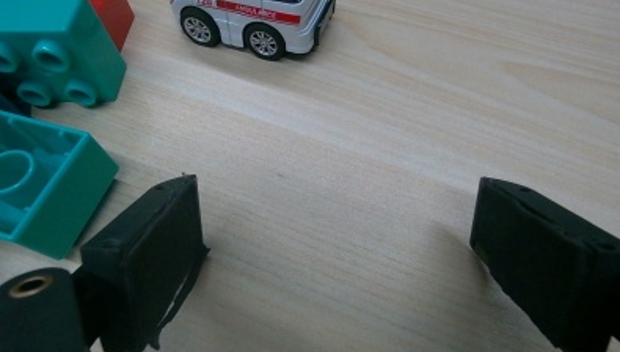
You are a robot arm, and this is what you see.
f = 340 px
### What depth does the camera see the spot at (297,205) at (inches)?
4.3 in from the camera.

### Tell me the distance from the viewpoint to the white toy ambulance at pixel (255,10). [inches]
It's roughly 4.8 in from the lens.

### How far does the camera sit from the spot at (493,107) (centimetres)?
About 13.0 cm from the camera.

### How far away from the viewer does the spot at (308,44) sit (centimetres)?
It's 13.2 cm away.

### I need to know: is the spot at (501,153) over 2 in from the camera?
Yes.

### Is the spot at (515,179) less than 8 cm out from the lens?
No.

